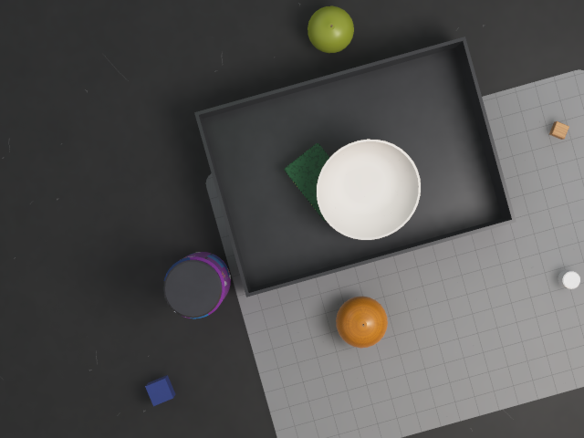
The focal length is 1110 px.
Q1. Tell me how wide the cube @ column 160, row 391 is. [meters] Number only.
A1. 0.03

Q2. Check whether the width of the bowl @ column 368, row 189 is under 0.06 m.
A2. No

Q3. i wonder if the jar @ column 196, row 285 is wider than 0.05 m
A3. Yes

